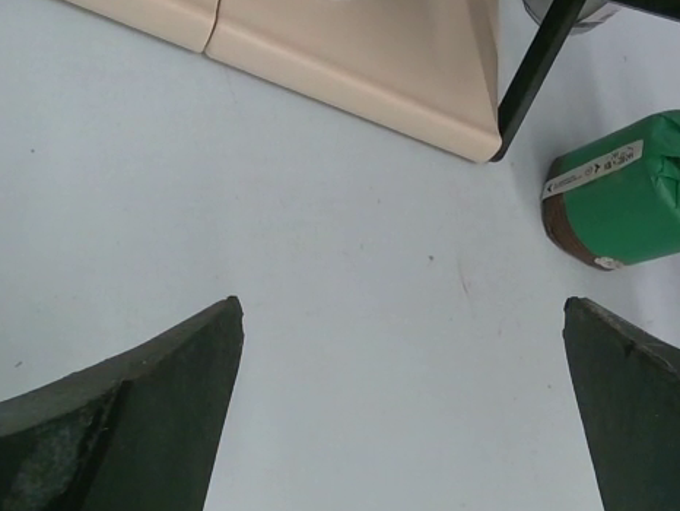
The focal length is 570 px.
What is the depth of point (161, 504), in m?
0.10
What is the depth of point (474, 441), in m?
0.40
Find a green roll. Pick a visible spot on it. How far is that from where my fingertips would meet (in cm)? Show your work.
Where the fingertips would meet: pixel (400, 304), depth ≈ 14.9 cm
Green roll: pixel (631, 199), depth ≈ 44.2 cm
Forward = object depth − fingertip depth = 44.2 − 14.9 = 29.3 cm
Right of the fingertips ≈ 17.5 cm
Down from the fingertips ≈ -4.7 cm
Distance = √(forward² + right² + down²) = √(29.3² + 17.5² + (-4.7)²) = 34.5 cm
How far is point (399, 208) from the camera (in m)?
0.42
